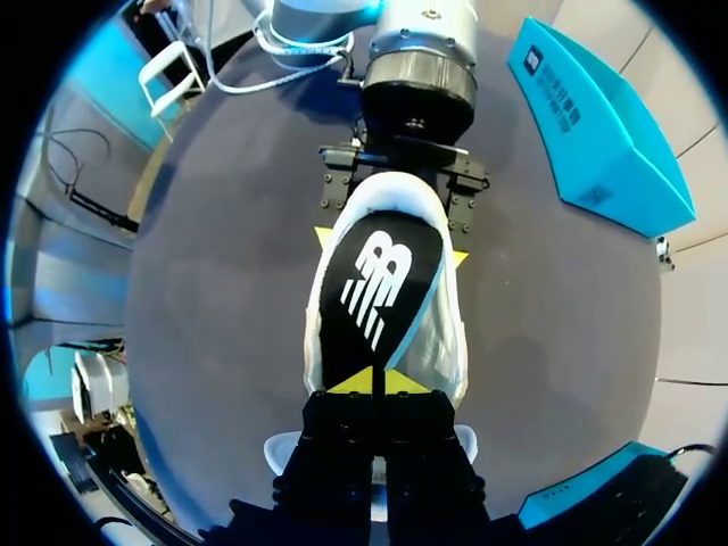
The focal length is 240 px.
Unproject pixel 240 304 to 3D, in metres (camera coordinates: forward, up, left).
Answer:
(0.222, -0.026, 0.147)

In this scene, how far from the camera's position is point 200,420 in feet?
0.655

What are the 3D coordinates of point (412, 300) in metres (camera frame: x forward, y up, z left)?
(0.107, -0.009, -0.014)

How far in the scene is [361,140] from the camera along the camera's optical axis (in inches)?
6.40

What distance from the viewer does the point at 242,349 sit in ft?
0.704

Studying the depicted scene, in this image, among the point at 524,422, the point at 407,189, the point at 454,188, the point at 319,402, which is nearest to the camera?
the point at 319,402

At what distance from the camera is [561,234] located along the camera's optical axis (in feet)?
0.753

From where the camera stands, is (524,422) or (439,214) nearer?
(439,214)

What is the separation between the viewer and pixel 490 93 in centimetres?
26.6

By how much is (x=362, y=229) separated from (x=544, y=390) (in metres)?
0.261

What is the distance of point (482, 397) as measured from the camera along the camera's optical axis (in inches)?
8.09

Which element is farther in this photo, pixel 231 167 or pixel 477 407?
pixel 231 167

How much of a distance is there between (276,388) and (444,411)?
0.636ft

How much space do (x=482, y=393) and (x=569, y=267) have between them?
0.591 feet

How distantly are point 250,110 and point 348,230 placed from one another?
33.8cm

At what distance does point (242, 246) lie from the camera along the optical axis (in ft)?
0.757

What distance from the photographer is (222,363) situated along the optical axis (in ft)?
0.695
